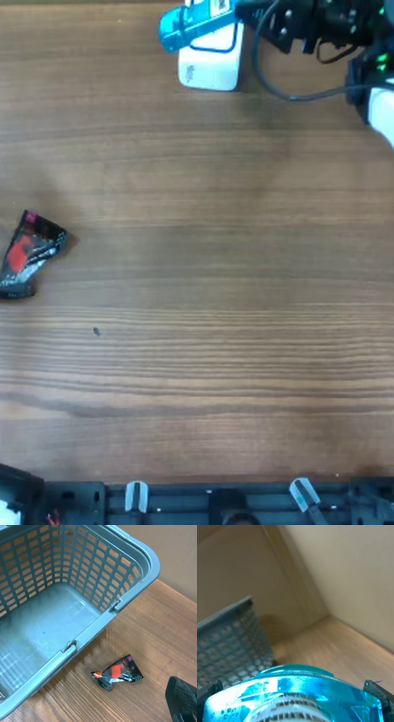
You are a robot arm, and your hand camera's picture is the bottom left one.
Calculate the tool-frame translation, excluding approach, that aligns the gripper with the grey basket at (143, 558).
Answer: Right by 13.1 cm and up by 3.5 cm.
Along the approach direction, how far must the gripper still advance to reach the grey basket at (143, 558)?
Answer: Approx. 30.8 cm.
